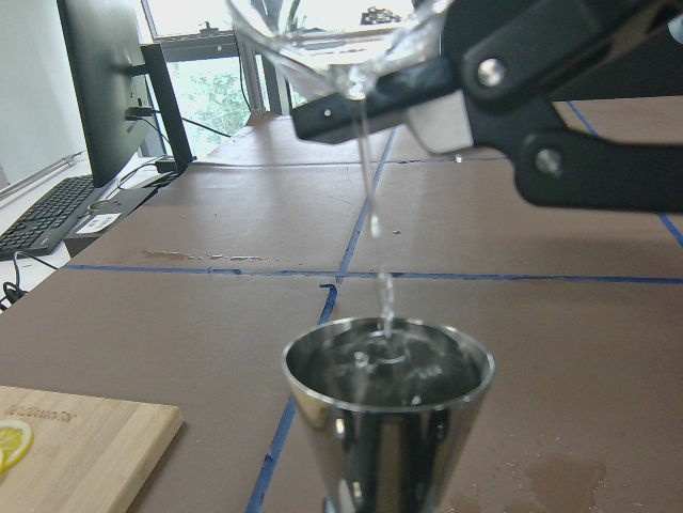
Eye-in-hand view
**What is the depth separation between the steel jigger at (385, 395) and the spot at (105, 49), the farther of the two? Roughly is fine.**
Approximately 75 cm.

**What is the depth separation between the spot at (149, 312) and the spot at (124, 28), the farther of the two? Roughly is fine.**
Approximately 44 cm.

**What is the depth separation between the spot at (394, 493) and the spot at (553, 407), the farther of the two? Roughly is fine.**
Approximately 29 cm.

